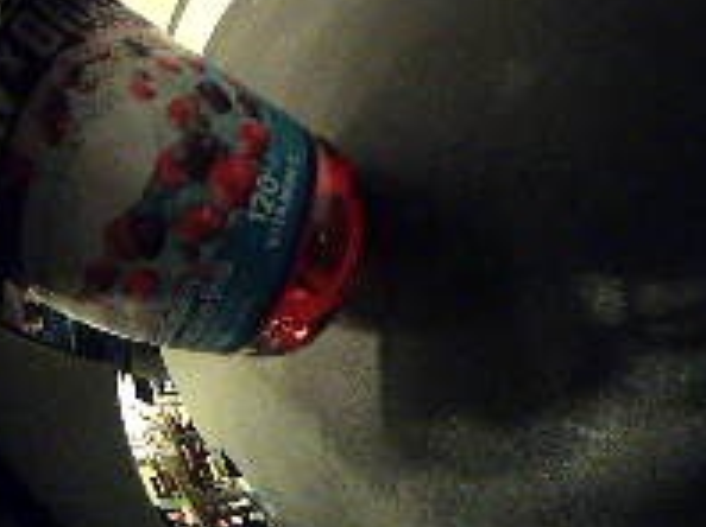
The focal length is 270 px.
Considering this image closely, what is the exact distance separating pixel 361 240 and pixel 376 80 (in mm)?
62

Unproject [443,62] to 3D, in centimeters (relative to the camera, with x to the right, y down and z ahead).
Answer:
(2.8, -6.2, 6.7)

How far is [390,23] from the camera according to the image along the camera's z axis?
8.3 centimetres

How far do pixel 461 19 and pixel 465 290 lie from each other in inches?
3.37

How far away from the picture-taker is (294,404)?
12.2cm

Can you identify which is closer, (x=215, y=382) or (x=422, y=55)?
(x=422, y=55)

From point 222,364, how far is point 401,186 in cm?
18.1

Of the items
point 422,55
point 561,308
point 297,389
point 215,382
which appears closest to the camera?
point 561,308

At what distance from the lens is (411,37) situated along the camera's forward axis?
75 millimetres

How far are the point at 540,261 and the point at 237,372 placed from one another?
0.576 feet

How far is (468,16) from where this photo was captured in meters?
0.058

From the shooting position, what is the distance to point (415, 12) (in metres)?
0.073

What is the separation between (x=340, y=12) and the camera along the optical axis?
0.358 feet

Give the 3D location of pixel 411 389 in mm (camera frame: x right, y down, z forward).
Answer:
(15, 37, 78)

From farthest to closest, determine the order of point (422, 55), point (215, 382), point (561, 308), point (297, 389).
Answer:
point (215, 382) → point (297, 389) → point (422, 55) → point (561, 308)

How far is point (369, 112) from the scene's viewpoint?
0.090 metres

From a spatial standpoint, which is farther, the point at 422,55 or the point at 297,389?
the point at 297,389

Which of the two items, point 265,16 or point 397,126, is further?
point 265,16

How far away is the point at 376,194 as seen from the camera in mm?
87

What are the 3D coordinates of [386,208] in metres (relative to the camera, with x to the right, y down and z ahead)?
(0.010, -0.017, 0.084)

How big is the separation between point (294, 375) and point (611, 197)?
0.416 ft

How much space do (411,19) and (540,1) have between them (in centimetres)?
5.2

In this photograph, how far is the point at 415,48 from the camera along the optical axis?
74mm
